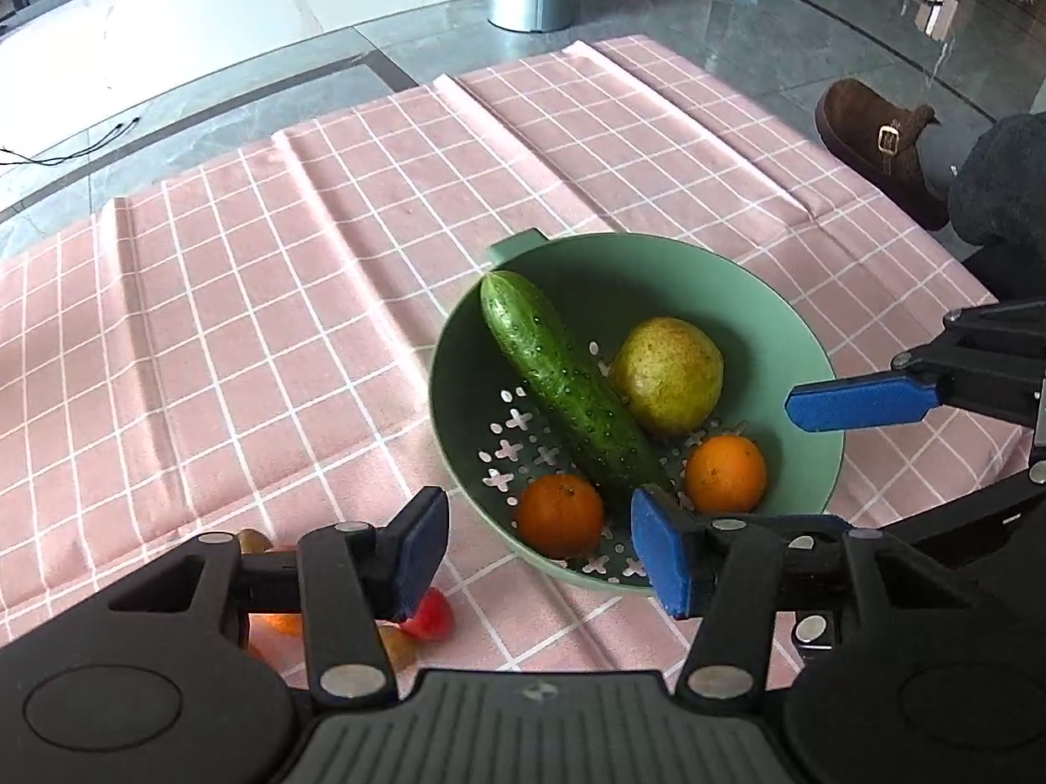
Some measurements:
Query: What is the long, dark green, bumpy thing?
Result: It is a cucumber.
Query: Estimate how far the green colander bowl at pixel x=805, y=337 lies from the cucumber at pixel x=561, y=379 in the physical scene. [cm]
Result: 12.8 centimeters
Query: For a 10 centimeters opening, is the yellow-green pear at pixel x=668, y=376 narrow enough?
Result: yes
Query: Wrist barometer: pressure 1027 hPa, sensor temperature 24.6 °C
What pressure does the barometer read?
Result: 1027 hPa
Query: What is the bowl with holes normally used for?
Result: Rinsing and draining food
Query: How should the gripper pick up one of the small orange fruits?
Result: Grip it gently around its sides so the skin isn't bruised or split.
